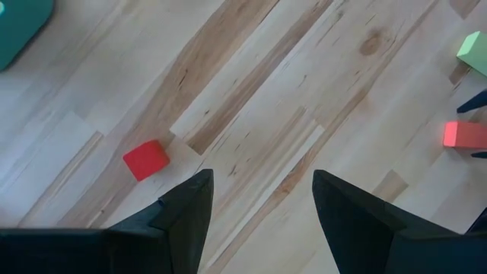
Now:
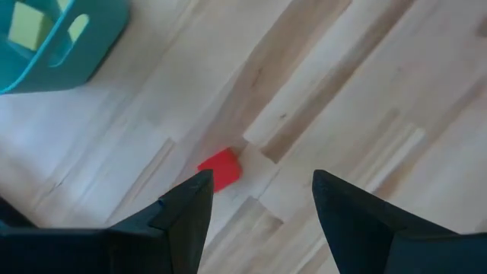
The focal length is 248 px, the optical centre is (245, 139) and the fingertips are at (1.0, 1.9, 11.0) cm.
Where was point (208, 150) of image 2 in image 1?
[136, 142]
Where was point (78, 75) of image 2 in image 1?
out of view
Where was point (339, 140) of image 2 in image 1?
[256, 134]
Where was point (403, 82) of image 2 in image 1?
[308, 85]
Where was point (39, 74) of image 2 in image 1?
out of view
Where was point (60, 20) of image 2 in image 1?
out of view
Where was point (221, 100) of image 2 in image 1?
[149, 96]
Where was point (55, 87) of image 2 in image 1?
out of view
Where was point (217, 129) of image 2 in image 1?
[145, 122]
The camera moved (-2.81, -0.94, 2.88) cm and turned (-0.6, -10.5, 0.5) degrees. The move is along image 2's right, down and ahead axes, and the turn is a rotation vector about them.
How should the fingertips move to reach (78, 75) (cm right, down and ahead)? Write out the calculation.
In image 1: out of view, so can't triangulate
Estimated depth ≈ 22.4 cm
Right of the camera ≈ -15.3 cm
Down from the camera ≈ -5.8 cm
Offset = (right, down, depth) − fingertips = (-15.3, -5.8, 22.4) − (1.0, 1.9, 11.0) = (-16.3, -7.7, 11.4) cm
Is that point where the fingertips would close? no
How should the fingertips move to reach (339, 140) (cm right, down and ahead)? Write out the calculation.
In image 1: (256, 134)
Lens distortion: small
Corrected for the turn = (256, 134) rotated by (0.6, 10.5, -0.5) degrees = (302, 131)
Disparity in x = 302 − 339 = -37 px
Pixels from centre = 302 − 245 = 57 px
Depth = (focal length × move right − pixels from centre × move ahead) / disparity = (248 × (-2.81) − 57 × 2.88) / (-37) = (-696.88 − 164.16) / (-37) = -861.04 / (-37) = 23.3 cm
Right of the camera ≈ 9.0 cm
Down from the camera ≈ 0.1 cm
Offset = (right, down, depth) − fingertips = (9.0, 0.1, 23.3) − (1.0, 1.9, 11.0) = (8.0, -1.8, 12.3) cm
Is that point where the fingertips would close? no
